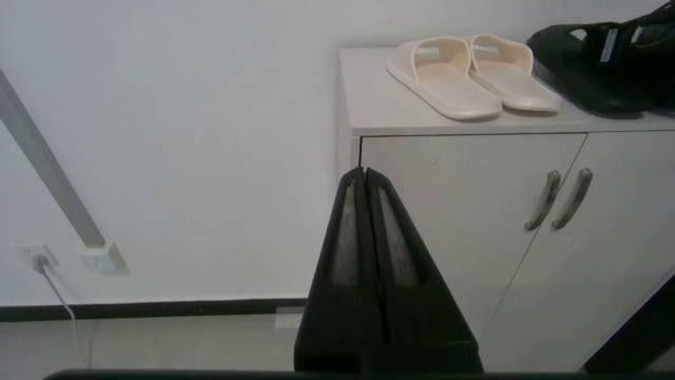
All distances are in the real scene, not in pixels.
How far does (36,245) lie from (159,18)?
21.10 inches

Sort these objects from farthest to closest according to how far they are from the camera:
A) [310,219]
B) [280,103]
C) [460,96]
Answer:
1. [310,219]
2. [280,103]
3. [460,96]

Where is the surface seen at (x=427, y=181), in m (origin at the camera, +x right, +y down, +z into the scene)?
(0.091, -0.014, 0.334)

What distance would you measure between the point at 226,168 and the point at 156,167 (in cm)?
11.6

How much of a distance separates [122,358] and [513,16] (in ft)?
3.290

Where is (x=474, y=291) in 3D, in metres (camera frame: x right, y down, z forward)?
(0.191, 0.132, 0.467)

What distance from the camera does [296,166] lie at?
23.58 inches

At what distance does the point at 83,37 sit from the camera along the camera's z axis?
458 millimetres

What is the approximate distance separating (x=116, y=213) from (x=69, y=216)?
0.076 m

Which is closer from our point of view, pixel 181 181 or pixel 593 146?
pixel 593 146

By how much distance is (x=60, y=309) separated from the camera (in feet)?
2.608

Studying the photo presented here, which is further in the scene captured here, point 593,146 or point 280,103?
point 280,103

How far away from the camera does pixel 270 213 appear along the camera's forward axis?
0.659 meters

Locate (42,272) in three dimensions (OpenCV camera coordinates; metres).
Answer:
(-0.607, 0.161, 0.708)

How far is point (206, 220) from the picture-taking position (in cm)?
66.0

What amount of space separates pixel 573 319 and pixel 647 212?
0.229m

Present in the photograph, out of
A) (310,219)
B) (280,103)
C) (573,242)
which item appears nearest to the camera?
(573,242)

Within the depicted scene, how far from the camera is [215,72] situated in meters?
0.497

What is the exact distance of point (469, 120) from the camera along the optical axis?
30.7cm

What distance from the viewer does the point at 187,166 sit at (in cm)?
58.6

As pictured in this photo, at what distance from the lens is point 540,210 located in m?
0.374

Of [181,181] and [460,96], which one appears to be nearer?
[460,96]

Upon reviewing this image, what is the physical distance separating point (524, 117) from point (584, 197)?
0.437 ft
